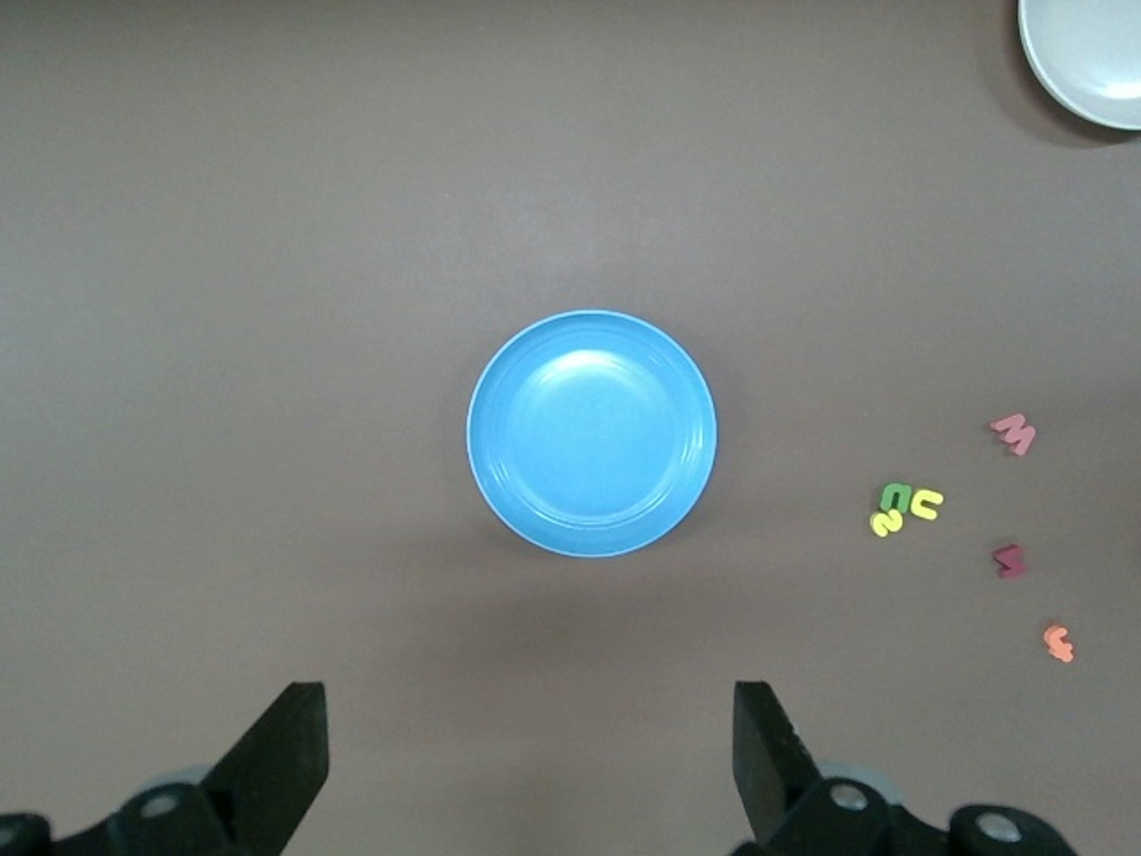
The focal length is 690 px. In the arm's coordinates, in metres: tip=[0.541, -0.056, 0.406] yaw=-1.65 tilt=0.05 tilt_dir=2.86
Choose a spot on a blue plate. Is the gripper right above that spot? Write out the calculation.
Blue plate: pixel (592, 419)
Spot straight below the gripper: (568, 445)
Gap right in the picture ≈ 0.020 m
Gap up in the picture ≈ 0.021 m
Picture right, in the arm's axes = (cos(yaw), sin(yaw)) = (cos(-1.65), sin(-1.65)) = (-0.079, -0.997)
Picture up, in the arm's axes = (-sin(yaw), cos(yaw)) = (0.997, -0.079)
Move = gap right · picture right + gap up · picture up = 0.020 · (-0.079, -0.997) + 0.021 · (0.997, -0.079) = (0.019, -0.022) m
New position = tip + move = (0.541, -0.056) + (0.019, -0.022) = (0.560, -0.078) m
Distance to move = √(0.019² + (-0.022)²) = 0.029 m
Lined up (within 0.02 m)? 0.029 ≥ 0.02, so no
